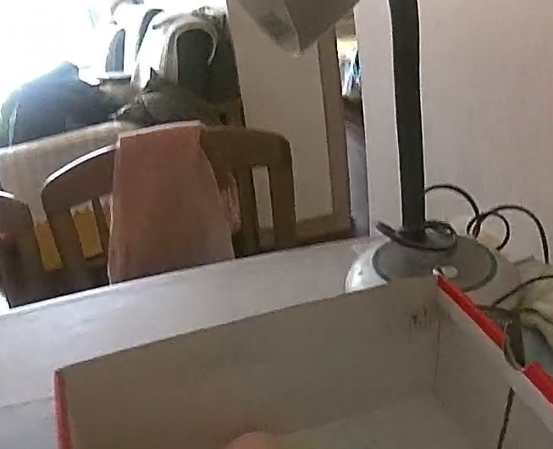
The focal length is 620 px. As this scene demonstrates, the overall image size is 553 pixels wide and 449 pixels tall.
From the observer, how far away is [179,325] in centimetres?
61.2

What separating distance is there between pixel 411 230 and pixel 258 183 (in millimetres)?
625

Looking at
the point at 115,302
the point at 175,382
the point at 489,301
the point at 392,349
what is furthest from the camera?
the point at 115,302

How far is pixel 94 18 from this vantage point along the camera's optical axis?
4497 mm

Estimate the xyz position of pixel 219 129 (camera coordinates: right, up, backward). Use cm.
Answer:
(-9.7, 17.2, -112.6)

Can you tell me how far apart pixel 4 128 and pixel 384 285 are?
206.3 centimetres

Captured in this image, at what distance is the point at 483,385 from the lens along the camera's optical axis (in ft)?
1.308

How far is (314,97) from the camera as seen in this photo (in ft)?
7.396

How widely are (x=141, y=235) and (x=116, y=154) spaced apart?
0.496ft

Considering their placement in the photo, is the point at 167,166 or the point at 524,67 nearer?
the point at 524,67

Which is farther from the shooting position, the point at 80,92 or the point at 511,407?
the point at 80,92

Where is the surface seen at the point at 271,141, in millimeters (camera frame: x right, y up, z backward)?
(-6, 147, -1124)

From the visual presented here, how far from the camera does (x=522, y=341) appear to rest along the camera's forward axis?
491mm

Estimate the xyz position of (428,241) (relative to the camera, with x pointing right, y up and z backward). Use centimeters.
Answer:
(16.0, -1.4, -65.2)

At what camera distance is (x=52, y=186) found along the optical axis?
1043 millimetres

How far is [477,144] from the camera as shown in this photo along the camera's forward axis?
0.874 m

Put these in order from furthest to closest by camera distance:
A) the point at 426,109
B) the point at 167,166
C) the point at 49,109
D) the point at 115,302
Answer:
the point at 49,109
the point at 167,166
the point at 426,109
the point at 115,302

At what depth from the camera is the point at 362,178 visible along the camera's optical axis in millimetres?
2940

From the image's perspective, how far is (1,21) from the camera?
4.296 metres

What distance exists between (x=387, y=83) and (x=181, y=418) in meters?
0.819

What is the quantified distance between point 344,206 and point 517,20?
178.9 cm

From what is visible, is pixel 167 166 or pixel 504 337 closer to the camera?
pixel 504 337

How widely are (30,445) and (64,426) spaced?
17.1cm
